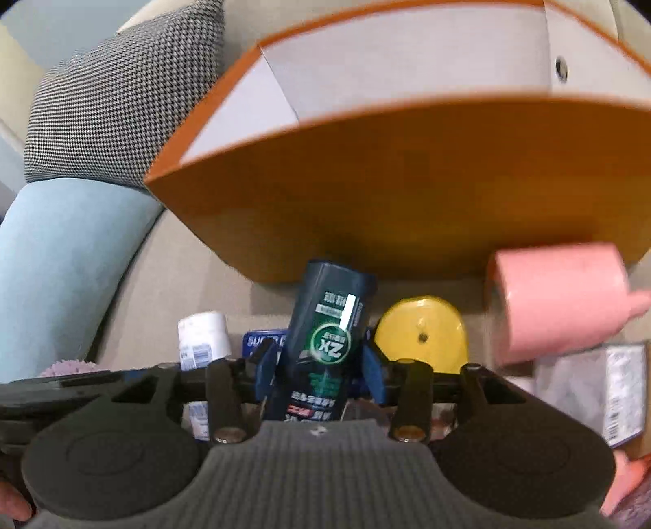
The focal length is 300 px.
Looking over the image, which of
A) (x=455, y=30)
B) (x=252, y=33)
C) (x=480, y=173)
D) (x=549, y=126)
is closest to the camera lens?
(x=549, y=126)

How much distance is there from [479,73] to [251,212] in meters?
0.27

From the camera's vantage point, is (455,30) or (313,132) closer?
(313,132)

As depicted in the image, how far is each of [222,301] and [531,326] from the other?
23.0 centimetres

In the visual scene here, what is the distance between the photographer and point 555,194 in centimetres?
11.4

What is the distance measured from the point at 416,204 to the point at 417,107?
0.05m

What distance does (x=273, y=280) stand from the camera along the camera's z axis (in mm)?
231

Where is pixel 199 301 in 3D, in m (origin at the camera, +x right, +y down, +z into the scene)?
(-0.114, 0.025, 0.264)

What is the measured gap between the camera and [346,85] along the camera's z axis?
272mm

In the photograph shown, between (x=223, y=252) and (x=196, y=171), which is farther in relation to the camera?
(x=223, y=252)

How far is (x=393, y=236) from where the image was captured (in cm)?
16.3

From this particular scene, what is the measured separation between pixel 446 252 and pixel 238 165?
0.12 m

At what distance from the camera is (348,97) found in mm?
285

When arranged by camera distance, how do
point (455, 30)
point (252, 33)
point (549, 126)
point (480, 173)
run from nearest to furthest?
point (549, 126)
point (480, 173)
point (455, 30)
point (252, 33)

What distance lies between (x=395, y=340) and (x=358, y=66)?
26.2 centimetres

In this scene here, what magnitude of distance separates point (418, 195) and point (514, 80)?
236 mm

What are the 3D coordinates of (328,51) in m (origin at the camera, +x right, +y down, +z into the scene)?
(0.006, -0.220, 0.239)

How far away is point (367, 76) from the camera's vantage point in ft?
0.85

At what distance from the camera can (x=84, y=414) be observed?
0.165 feet

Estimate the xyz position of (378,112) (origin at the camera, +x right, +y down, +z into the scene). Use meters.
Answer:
(0.021, -0.060, 0.099)

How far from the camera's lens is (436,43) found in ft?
0.69

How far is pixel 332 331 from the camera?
0.13m
